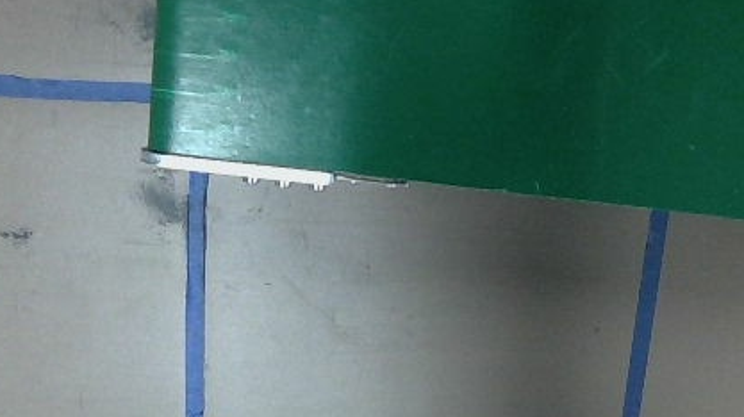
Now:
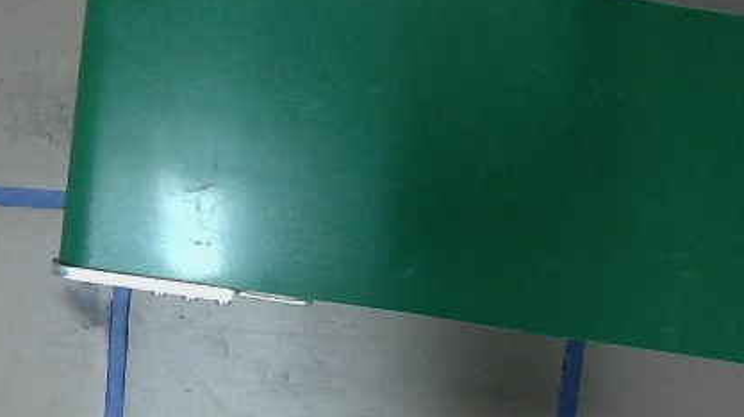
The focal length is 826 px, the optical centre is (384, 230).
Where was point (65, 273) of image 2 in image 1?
[156, 162]
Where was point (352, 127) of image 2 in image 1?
out of view
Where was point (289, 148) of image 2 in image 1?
[386, 20]
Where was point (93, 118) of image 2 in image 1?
out of view
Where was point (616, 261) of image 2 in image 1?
[721, 128]
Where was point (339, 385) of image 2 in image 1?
[422, 273]
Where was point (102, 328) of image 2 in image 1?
[179, 224]
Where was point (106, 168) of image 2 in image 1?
[194, 47]
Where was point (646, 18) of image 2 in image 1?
out of view
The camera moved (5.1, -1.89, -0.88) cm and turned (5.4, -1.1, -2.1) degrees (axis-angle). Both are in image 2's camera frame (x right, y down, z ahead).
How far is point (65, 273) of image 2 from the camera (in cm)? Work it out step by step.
Match in image 1: (156, 162)
Lens distortion: small
With the camera's turn undone = (156, 162) rotated by (-5.4, 1.1, 2.1) degrees = (175, 232)
Parallax in x = 175 - 65 = 110 px
Pixels from centre = 175 - 384 = -209 px
Depth = (focal length * move right - pixels from centre * move ahead) / parallax = (826 * 5.1 - (-209) * (-0.88)) / 110 = (4212.6 - 183.92) / 110 = 4028.68 / 110 = 36.6 cm
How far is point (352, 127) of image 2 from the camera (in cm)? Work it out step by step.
Match in image 1: out of view, so can't triangulate
Depth by eye: about 35.8 cm
